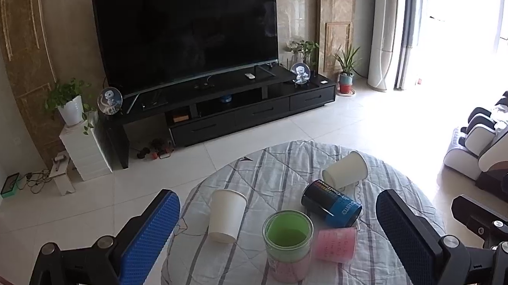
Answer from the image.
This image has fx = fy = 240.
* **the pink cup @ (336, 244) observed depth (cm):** 34.7
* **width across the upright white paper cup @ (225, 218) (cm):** 6.1
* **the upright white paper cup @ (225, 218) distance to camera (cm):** 39.6
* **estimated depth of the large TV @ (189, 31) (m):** 1.601
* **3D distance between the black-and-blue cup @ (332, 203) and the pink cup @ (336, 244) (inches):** 3.4
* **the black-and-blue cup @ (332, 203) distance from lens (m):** 0.416
